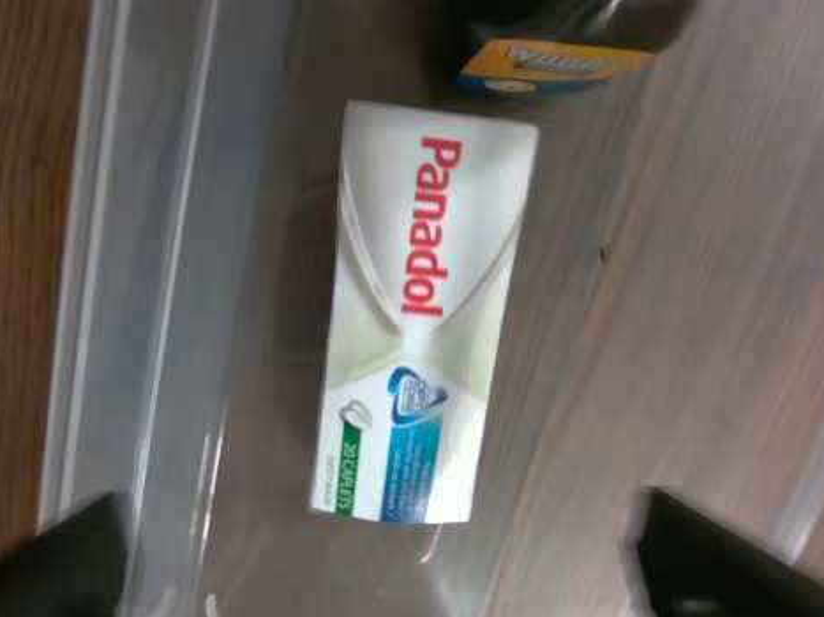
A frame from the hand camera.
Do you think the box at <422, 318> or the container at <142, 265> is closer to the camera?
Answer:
the box
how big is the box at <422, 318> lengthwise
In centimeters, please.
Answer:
12.2 cm
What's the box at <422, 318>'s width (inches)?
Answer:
1.9 in
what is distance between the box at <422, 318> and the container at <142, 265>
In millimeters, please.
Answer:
97 mm
